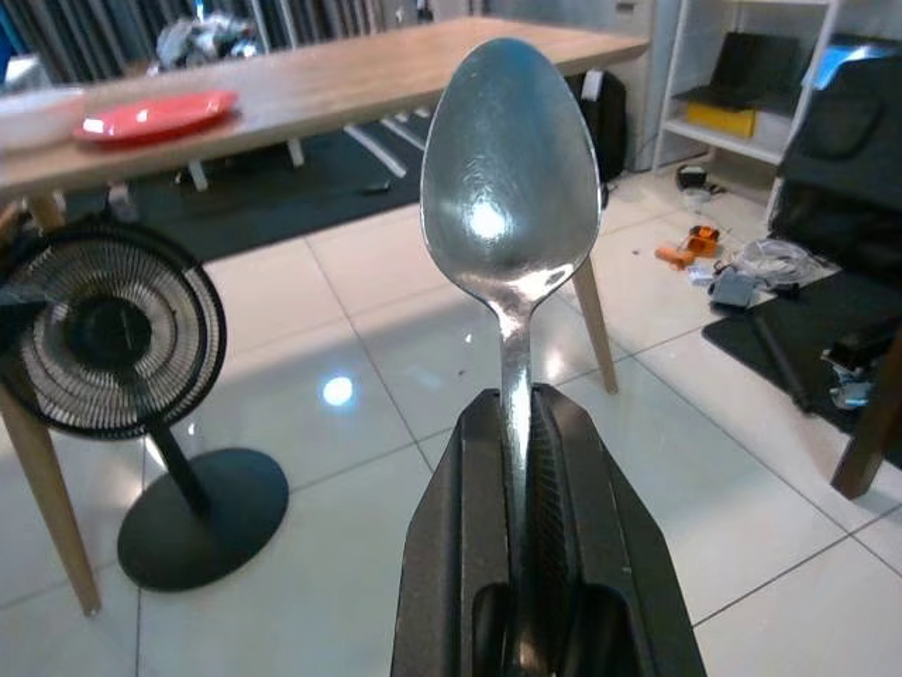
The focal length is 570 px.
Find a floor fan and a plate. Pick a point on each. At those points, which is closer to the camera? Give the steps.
Floor fan: pixel (114, 318), depth ≈ 79.8 cm
Plate: pixel (189, 119), depth ≈ 68.2 cm
Depths: 68.2 < 79.8
Answer: plate
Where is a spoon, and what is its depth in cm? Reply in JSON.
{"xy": [509, 189], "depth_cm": 12.4}
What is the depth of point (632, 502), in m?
0.08
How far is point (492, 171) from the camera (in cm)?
12.7
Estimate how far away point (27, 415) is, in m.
0.78
